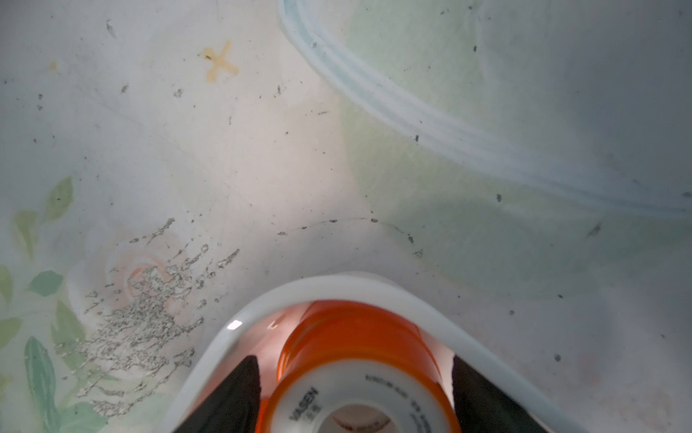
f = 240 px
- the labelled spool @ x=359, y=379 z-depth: 2.9 inches
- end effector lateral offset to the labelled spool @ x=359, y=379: 0.1 inches right
